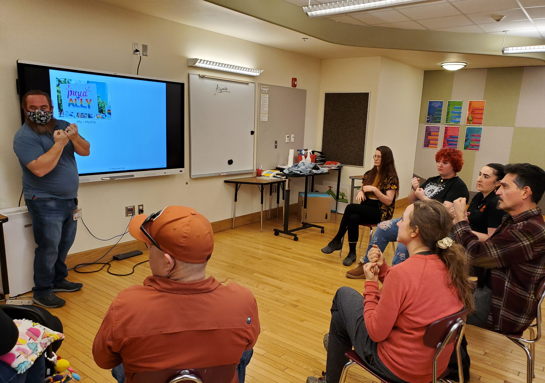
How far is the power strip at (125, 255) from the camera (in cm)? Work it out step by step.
Opposite edges: (113, 258), (142, 252)
True span ≈ 31.4 cm
Span in the image = √((142 - 113)² + (258 - 252)²) = 30 px
Focal length ≈ 380 px
Depth = focal length · true span / span in the image = 380 · 31.4 / 30 = 397.7 cm
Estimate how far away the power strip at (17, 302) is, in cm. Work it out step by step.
Opposite edges: (5, 302), (33, 302)
True span ≈ 18.9 cm
Span in the image = 33 - 5 = 28 px
Depth = focal length · true span / span in the image = 380 · 18.9 / 28 = 256.5 cm
